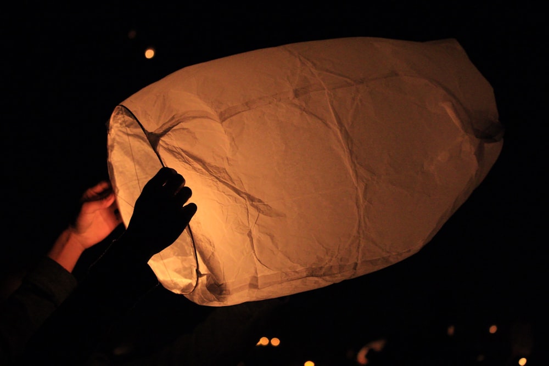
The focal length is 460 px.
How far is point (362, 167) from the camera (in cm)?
86.4
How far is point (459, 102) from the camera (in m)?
0.927
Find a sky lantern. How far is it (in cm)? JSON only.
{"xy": [308, 161], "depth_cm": 84.8}
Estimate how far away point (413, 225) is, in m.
0.948
